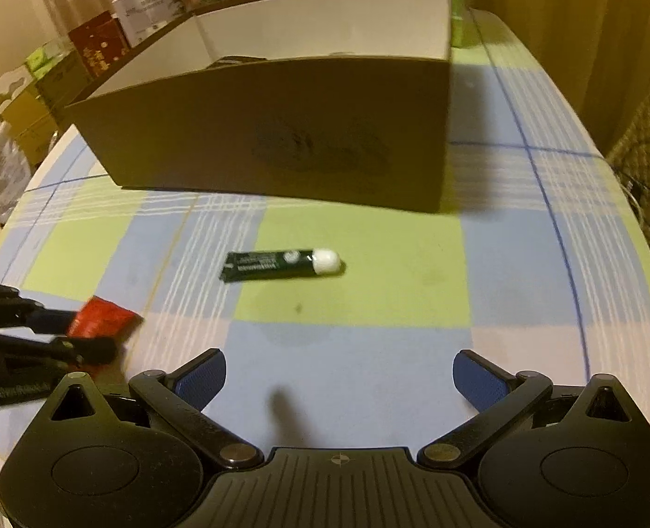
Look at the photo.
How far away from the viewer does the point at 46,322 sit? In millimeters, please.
212 millimeters
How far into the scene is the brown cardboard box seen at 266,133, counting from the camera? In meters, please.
0.221 meters
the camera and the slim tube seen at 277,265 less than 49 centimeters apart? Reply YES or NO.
YES
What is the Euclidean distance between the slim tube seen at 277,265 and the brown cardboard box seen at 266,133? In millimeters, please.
89 millimeters
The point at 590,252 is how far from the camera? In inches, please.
7.8 inches
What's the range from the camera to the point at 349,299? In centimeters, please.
21.5 centimeters
